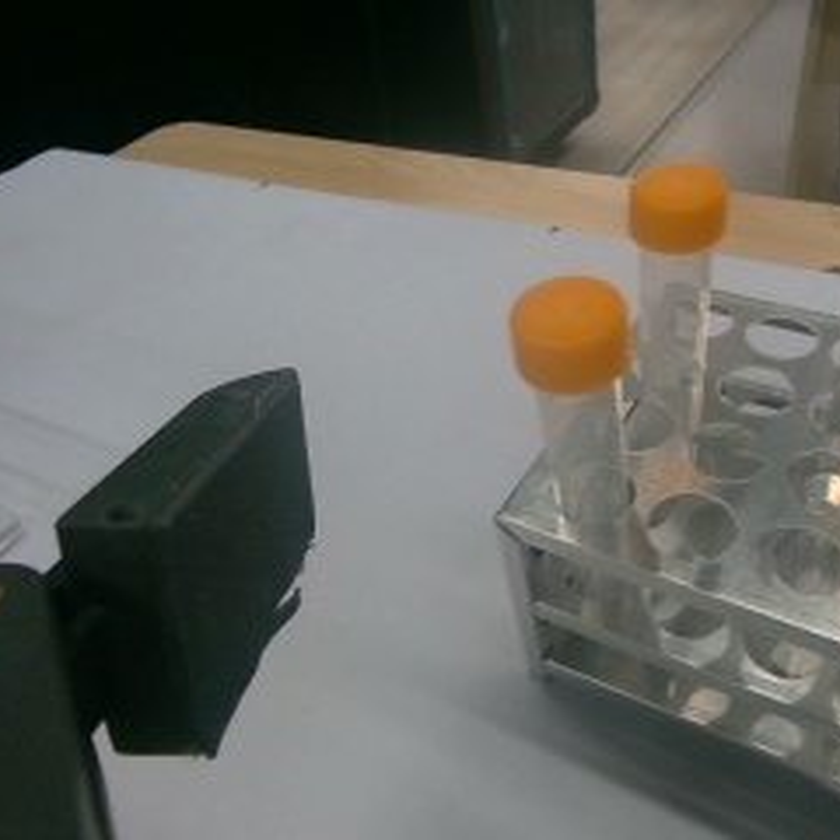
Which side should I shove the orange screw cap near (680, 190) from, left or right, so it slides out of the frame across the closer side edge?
left
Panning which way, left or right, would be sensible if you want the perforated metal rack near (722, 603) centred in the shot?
right
